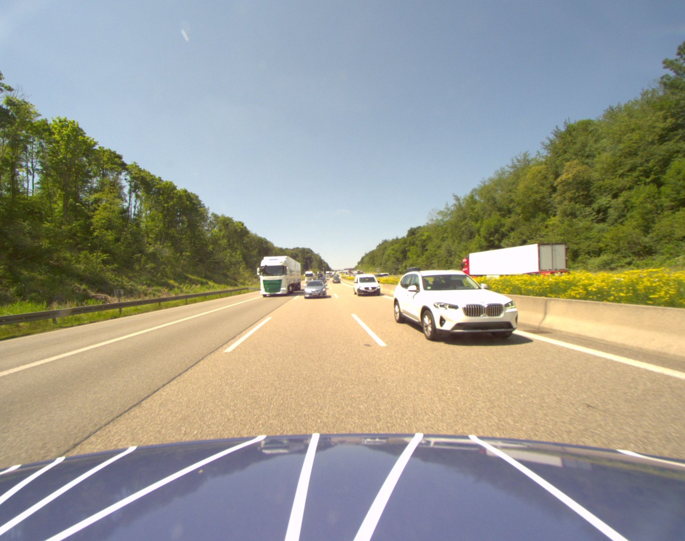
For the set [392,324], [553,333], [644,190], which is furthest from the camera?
[644,190]

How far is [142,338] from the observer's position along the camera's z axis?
9.00 meters

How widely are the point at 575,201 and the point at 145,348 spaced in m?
61.2

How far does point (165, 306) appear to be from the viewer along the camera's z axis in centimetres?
1926

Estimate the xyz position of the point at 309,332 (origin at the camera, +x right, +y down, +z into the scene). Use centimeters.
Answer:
(-113, 196, 946)

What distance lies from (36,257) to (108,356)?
41311 mm

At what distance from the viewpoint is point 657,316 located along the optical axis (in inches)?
232

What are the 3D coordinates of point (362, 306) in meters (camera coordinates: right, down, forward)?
(0.94, 2.02, 17.09)

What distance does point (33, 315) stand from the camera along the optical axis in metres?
10.8

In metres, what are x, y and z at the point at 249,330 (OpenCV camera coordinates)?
(-3.24, 2.03, 10.01)

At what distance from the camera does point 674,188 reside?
35.9 m

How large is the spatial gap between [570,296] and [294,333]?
24.6ft

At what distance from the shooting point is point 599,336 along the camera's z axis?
6.85 m

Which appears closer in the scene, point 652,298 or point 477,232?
point 652,298

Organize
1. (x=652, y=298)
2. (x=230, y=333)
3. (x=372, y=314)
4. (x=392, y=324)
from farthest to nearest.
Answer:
(x=372, y=314), (x=392, y=324), (x=230, y=333), (x=652, y=298)

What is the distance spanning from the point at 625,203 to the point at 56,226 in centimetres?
7641

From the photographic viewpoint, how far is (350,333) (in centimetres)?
896

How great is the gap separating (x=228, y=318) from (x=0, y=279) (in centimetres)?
2569

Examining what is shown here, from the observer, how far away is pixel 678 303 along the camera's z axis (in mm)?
6378

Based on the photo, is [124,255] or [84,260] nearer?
[84,260]

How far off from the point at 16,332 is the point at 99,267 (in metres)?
37.1

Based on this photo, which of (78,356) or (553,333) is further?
(553,333)

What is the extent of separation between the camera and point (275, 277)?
28172mm
